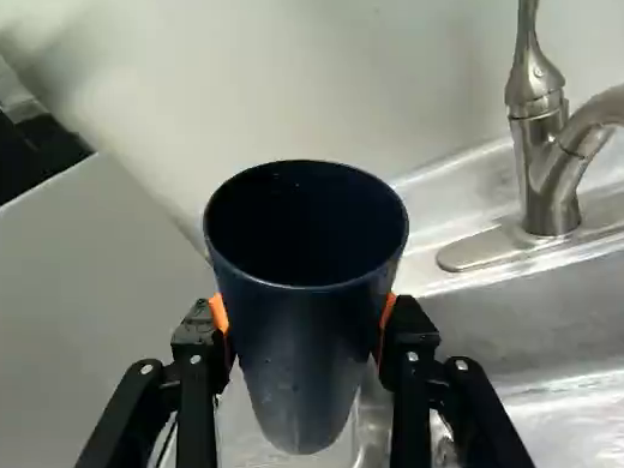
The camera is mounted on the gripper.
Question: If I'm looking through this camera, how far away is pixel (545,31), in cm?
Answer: roughly 33.1 centimeters

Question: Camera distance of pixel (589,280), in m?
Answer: roughly 0.330 meters

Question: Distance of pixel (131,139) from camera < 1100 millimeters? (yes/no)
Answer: yes

